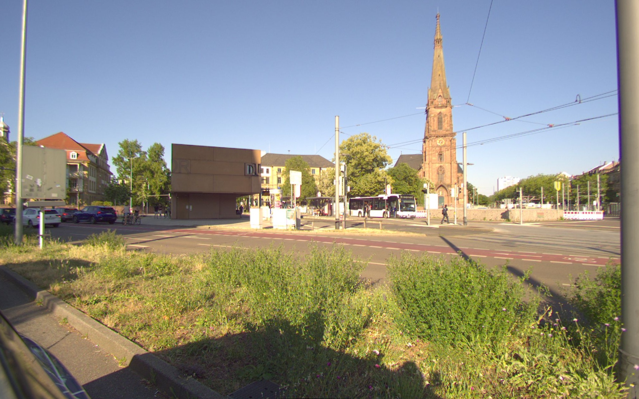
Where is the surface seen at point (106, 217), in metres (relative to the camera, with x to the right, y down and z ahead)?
(-18.31, 1.60, 29.14)

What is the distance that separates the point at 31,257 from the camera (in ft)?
28.7

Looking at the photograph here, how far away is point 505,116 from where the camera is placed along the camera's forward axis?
1514cm

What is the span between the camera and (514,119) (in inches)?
586

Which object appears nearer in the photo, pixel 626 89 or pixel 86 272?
pixel 626 89

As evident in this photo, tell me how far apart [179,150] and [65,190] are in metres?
23.2

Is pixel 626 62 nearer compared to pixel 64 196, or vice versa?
pixel 626 62

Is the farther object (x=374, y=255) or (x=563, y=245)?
(x=563, y=245)

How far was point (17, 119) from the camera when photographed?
39.1 ft

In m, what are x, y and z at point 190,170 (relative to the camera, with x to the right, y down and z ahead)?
(-12.58, -2.80, 33.77)

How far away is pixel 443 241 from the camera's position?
14480 mm

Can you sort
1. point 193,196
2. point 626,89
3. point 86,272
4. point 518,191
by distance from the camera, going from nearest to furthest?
1. point 626,89
2. point 86,272
3. point 518,191
4. point 193,196

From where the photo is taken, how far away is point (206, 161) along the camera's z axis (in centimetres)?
3443

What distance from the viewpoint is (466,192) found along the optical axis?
25883mm

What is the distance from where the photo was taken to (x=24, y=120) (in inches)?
476

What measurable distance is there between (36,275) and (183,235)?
12.1 meters

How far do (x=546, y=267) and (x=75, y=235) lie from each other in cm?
2281

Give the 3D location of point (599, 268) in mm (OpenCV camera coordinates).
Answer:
(6934, 1667, 8090)

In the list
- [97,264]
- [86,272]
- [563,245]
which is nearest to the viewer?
[86,272]

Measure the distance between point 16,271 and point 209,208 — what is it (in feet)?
103

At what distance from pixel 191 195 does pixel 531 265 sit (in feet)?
114

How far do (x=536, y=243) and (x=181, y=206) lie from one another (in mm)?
33108

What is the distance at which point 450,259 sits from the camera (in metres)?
9.42
